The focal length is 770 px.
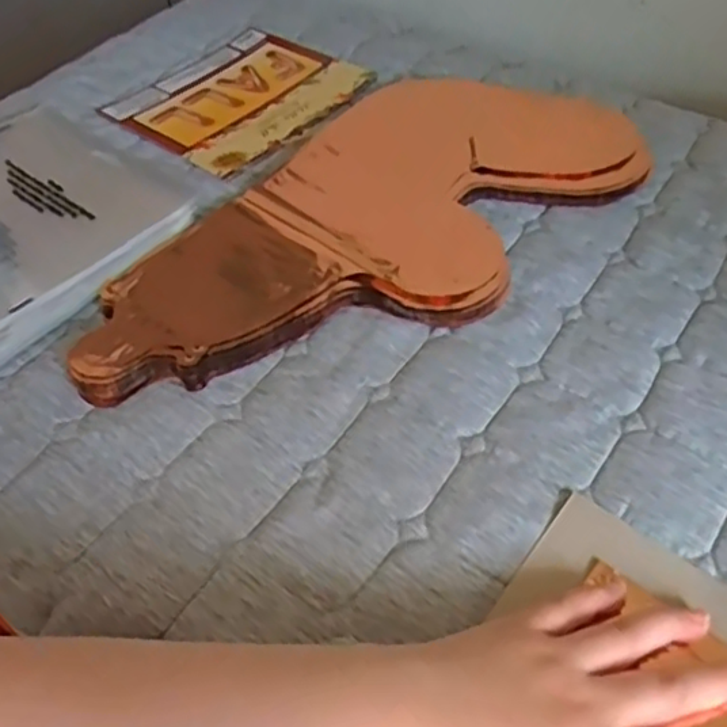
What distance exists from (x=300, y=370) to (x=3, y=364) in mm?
184

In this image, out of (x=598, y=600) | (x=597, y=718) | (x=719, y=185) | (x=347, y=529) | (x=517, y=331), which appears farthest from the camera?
(x=719, y=185)

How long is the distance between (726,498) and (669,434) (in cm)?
4.6

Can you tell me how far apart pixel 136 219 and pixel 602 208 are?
34.0 centimetres

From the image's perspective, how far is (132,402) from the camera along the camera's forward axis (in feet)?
1.505

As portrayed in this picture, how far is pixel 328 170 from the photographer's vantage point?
23.77 inches

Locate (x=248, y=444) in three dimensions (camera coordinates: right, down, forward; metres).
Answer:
(-0.065, 0.046, 0.434)

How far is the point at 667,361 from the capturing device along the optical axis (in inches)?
18.48

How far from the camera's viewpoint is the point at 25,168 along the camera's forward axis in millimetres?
602

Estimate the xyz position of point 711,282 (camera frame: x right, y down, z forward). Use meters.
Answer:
(0.233, -0.054, 0.513)

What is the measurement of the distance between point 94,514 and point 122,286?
165mm

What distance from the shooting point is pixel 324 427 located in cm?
44.3

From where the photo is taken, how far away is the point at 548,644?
0.334 m

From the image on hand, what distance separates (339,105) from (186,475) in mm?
393

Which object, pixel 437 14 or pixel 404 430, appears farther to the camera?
pixel 437 14

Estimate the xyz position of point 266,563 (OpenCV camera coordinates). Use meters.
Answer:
(-0.049, 0.101, 0.387)

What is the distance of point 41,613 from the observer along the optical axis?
0.398 metres

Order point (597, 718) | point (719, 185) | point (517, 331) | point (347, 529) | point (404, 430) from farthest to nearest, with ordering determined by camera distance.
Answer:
point (719, 185), point (517, 331), point (404, 430), point (347, 529), point (597, 718)

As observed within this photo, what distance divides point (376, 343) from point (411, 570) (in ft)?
0.507

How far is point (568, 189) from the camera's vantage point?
57.8 centimetres

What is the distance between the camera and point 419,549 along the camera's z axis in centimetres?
39.1

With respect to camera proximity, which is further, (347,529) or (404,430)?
(404,430)

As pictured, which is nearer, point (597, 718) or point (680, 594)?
point (597, 718)
